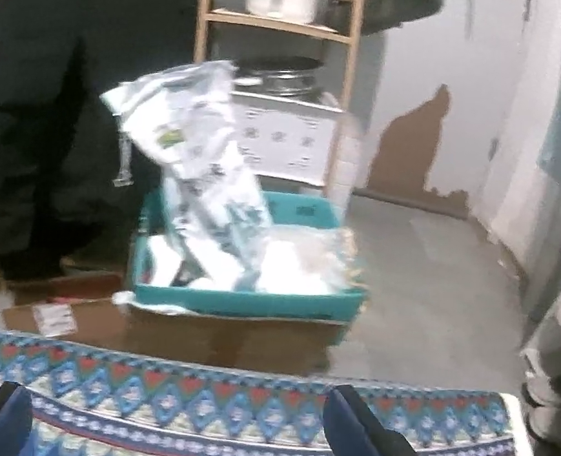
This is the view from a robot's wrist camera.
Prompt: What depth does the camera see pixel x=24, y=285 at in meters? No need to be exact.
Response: I'd say 0.74 metres.

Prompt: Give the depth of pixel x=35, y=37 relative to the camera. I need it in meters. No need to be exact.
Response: Estimated at 0.44 metres.

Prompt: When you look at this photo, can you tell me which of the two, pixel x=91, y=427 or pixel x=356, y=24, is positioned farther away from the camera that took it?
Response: Farther: pixel x=356, y=24

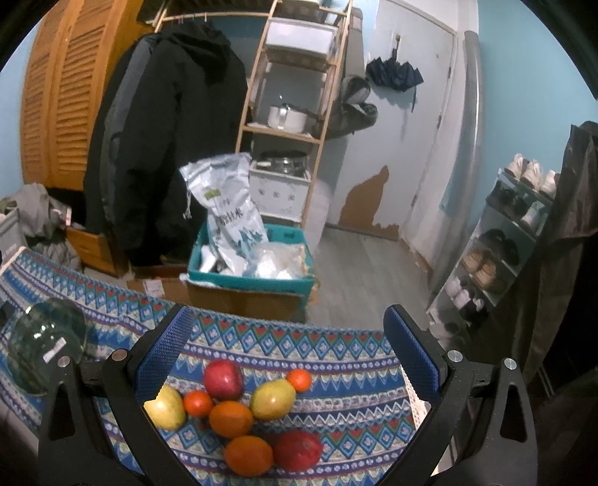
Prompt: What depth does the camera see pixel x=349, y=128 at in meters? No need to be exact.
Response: I'd say 0.79 metres.

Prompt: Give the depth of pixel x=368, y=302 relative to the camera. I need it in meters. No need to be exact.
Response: Estimated at 1.14 metres.

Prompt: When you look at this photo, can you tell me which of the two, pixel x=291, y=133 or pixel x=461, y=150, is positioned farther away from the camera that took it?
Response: Farther: pixel x=461, y=150

